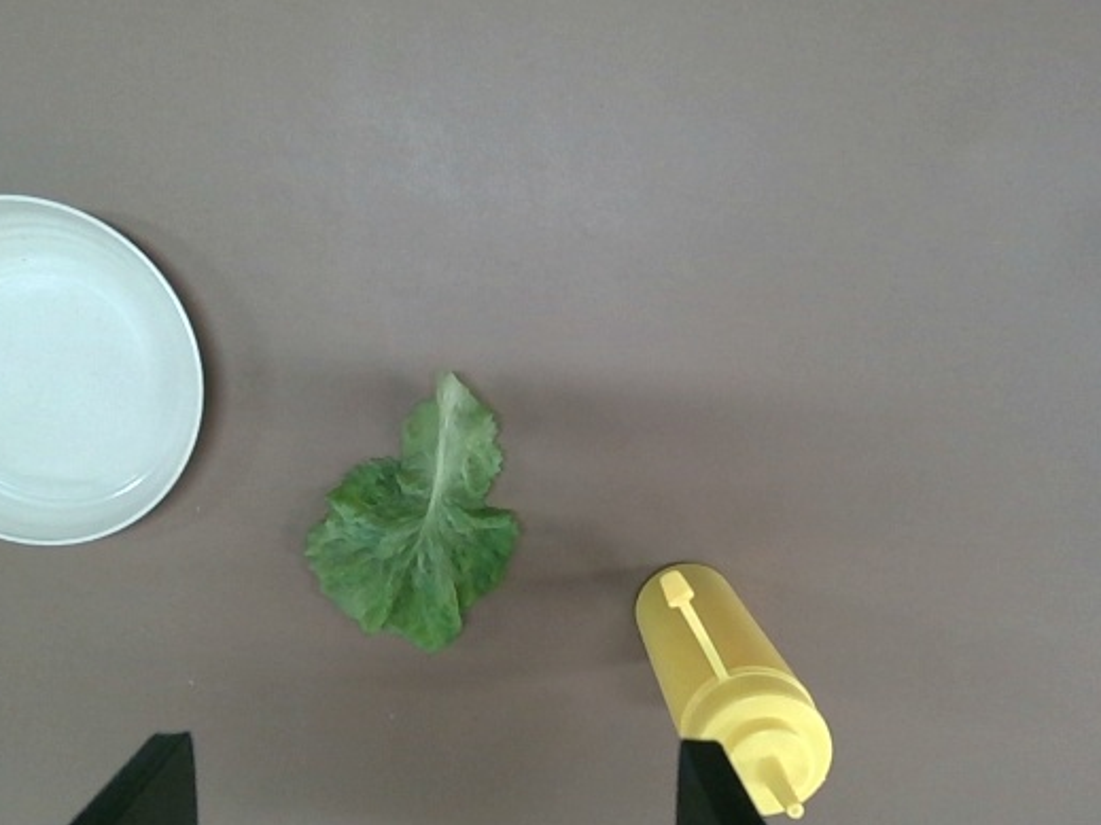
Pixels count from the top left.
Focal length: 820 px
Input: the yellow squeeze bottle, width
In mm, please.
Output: 61
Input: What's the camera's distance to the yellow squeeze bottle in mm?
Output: 367
